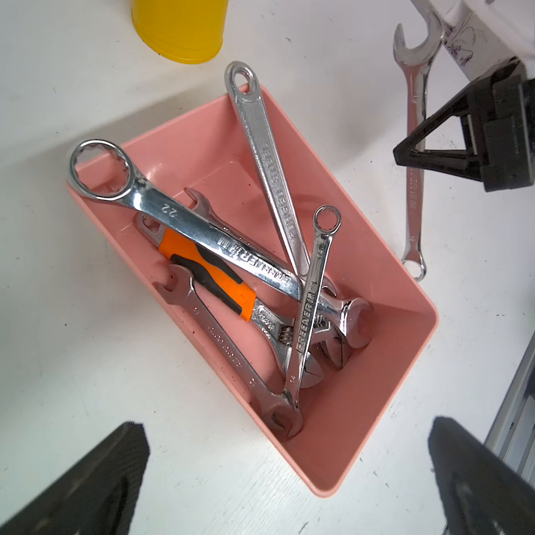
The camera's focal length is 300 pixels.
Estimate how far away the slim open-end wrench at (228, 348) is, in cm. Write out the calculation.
Actual size ≈ 15.0 cm
Endpoints: (175, 283), (297, 432)
Apparent size = √((297 − 175)² + (432 − 283)²) = 193 px
Depth = focal length × actual size / apparent size = 300 × 15.0 / 193 = 23.3 cm
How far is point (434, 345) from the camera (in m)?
0.342
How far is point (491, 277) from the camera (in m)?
0.409
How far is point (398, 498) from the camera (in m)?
0.280
